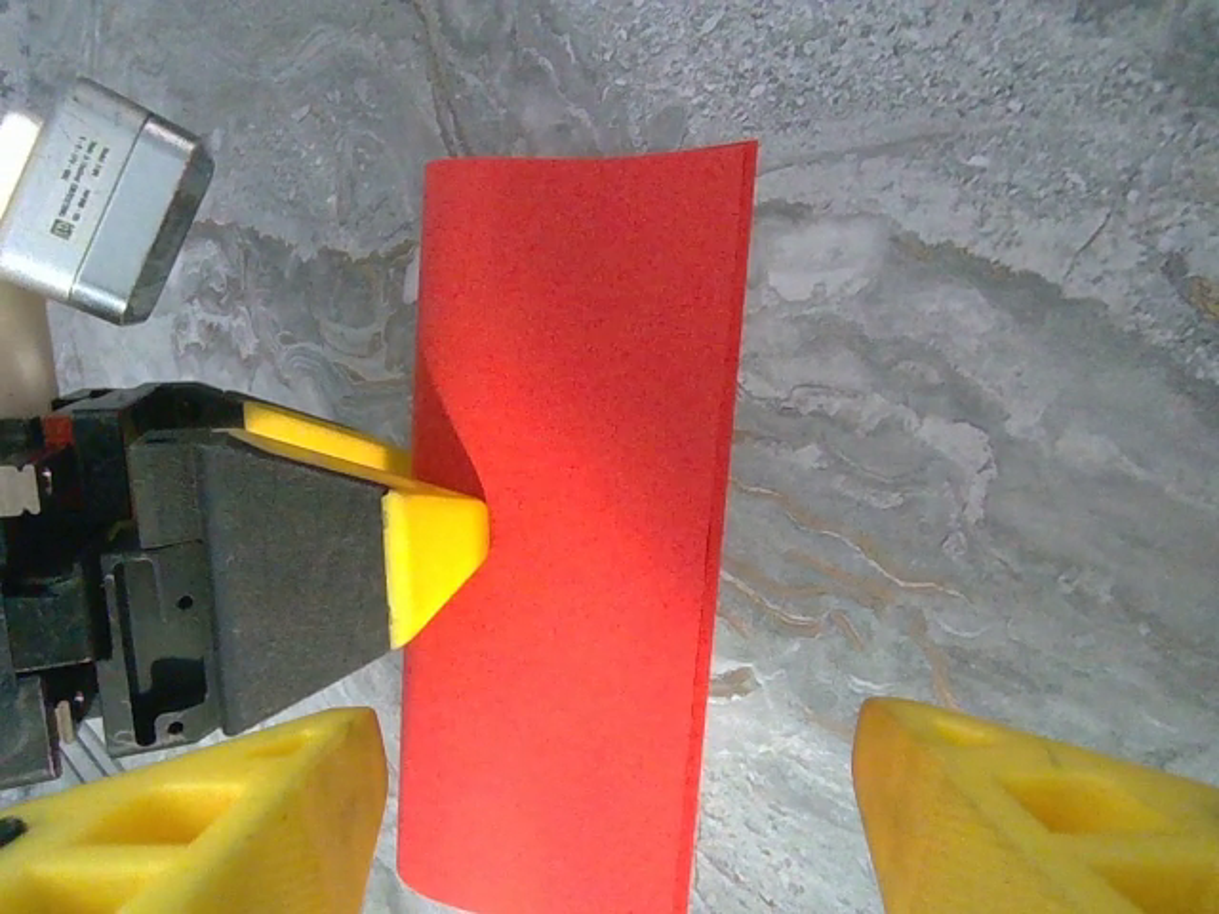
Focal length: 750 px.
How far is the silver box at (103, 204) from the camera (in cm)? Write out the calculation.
Actual size ≈ 4.1 cm
Edges: (60, 300), (146, 111)
Apparent size = √((146 - 60)² + (300 - 111)²) = 208 px
Distance = focal length × actual size / apparent size = 750 × 4.1 / 208 = 14.8 cm
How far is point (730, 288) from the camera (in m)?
0.157
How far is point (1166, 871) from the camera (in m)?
0.058
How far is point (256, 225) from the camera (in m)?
0.309
